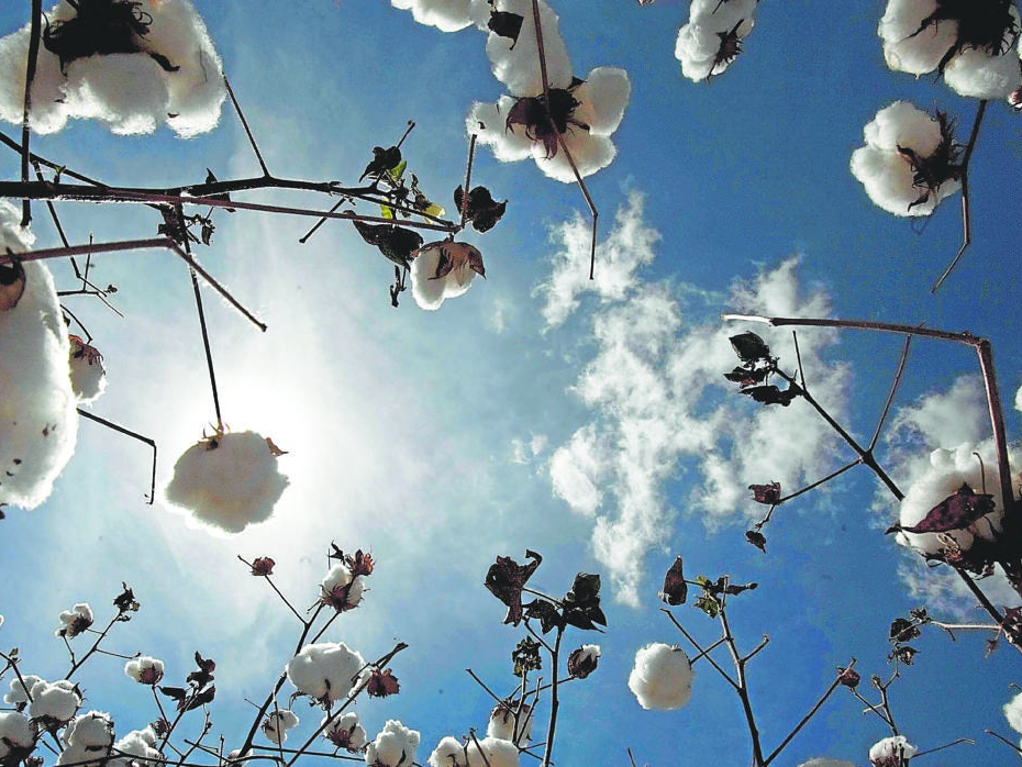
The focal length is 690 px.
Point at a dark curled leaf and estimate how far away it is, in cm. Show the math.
Location: (953, 512)
Endpoints: (887, 531), (993, 498)
Span in pixels = sqrt((993 - 887)^2 + (531 - 498)^2) = 111 px
Actual span ≈ 5.1 cm
Depth = focal length * actual span / span in pixels = 690 * 5.1 / 111 = 31.7 cm
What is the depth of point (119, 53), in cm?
31.8
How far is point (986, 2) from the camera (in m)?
0.426
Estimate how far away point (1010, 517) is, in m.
0.317
